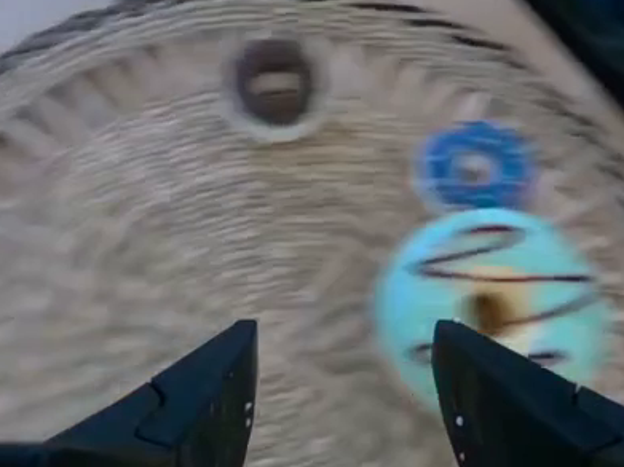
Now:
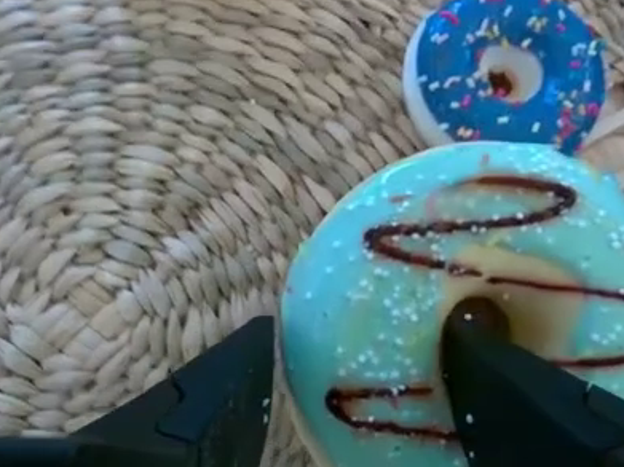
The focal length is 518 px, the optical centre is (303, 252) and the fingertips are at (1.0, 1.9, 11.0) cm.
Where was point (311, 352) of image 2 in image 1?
[394, 331]
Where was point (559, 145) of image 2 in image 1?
[513, 204]
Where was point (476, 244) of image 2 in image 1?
[474, 263]
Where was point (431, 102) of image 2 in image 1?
[435, 191]
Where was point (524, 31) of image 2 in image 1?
[481, 146]
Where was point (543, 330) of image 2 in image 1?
[515, 304]
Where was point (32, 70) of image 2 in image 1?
[208, 208]
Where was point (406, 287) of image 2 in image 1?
[439, 290]
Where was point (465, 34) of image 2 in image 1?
[448, 153]
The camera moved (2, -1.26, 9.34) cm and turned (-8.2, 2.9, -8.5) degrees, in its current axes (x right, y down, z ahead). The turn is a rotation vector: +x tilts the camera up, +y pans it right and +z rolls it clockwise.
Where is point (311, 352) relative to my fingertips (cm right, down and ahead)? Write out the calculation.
Match in image 1: (394, 331)
Lens distortion: small
Corrected for the turn = (394, 331) rotated by (8.2, -2.9, 8.5) degrees = (359, 267)
Disparity in y = 267 - 352 = -85 px
Pixels from centre = 267 - 252 = 15 px
Depth = (focal length × move down - pixels from centre × move ahead) / disparity = (518 × (-1.26) - 15 × 9.34) / (-85) = (-652.68 - 140.1) / (-85) = -792.78 / (-85) = 9.3 cm
Right of the camera = (x - centre x) × depth / focal length = (311 - 303) × 9.3 / 518 = 0.1 cm
Down from the camera = (y - centre y) × depth / focal length = (352 - 252) × 9.3 / 518 = 1.8 cm
From the fingertips = (right, down, depth) - fingertips = (0.1, 1.8, 9.3) - (1.0, 1.9, 11.0) = (-0.9, -0.1, -1.7) cm
Is that point where the fingertips would close? yes
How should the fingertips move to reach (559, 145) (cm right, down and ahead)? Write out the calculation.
Match in image 1: (513, 204)
Lens distortion: small
Corrected for the turn = (513, 204) rotated by (8.2, -2.9, 8.5) degrees = (497, 160)
Disparity in x = 497 - 559 = -62 px
Pixels from centre = 497 - 303 = 194 px
Depth = (focal length × move right - pixels from centre × move ahead) / disparity = (518 × 2 - 194 × 9.34) / (-62) = (1036 - 1811.96) / (-62) = -775.96 / (-62) = 12.5 cm
Right of the camera = (x - centre x) × depth / focal length = (559 - 303) × 12.5 / 518 = 6.2 cm
Down from the camera = (y - centre y) × depth / focal length = (145 - 252) × 12.5 / 518 = -2.6 cm
From the fingertips = (right, down, depth) - fingertips = (6.2, -2.6, 12.5) - (1.0, 1.9, 11.0) = (5.2, -4.5, 1.5) cm
Is that point where the fingertips would close? no
